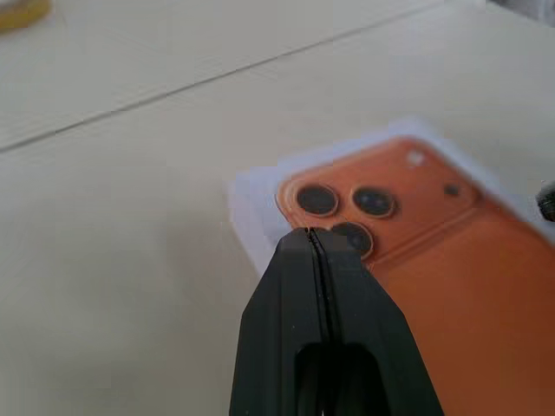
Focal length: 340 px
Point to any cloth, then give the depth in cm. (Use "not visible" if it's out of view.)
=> not visible
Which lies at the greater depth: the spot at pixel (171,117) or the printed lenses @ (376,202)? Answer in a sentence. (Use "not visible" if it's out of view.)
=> The spot at pixel (171,117) sits farther back.
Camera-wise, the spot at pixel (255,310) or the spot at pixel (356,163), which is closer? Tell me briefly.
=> The spot at pixel (255,310), I think.
